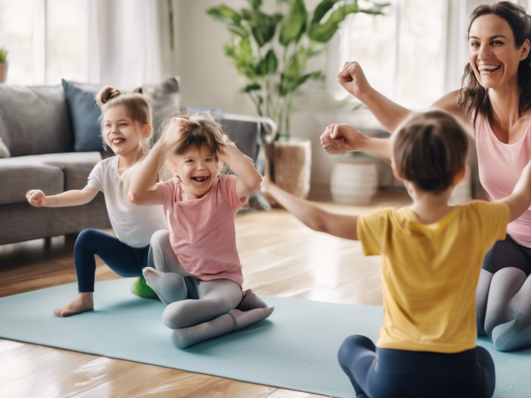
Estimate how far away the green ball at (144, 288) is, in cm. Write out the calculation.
Opposite edges: (140, 276), (158, 299)
Actual size ~ 9.5 cm
Size in pixels = sqrt((158 - 140)**2 + (299 - 276)**2) = 29 px
Focal length ~ 680 px
Distance = focal length * actual size / size in pixels = 680 * 9.5 / 29 = 222.8 cm
